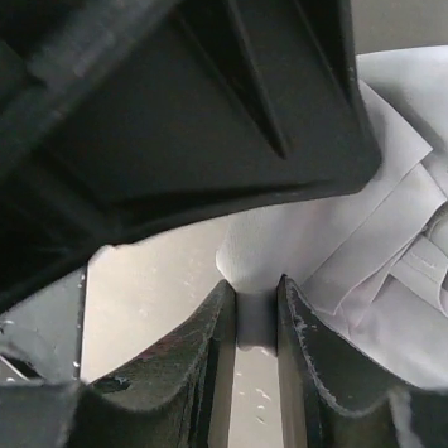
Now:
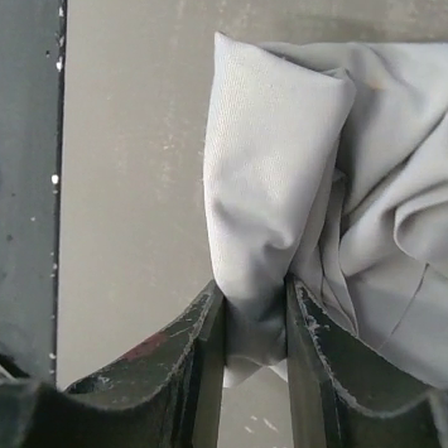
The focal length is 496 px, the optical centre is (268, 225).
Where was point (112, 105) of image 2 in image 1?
hidden
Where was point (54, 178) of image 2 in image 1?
hidden
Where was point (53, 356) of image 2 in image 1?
[77, 364]
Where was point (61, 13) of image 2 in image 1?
hidden
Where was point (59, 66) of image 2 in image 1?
hidden
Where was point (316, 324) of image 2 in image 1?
on the gripper
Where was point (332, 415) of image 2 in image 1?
on the gripper
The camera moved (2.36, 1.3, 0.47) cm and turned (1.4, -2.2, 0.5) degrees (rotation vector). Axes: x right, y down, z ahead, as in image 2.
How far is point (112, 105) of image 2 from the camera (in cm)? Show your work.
Match in image 1: hidden, so can't triangulate
Depth by eye ≈ 20.3 cm
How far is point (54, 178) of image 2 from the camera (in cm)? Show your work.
Match in image 1: hidden, so can't triangulate
Depth by eye ≈ 23.8 cm
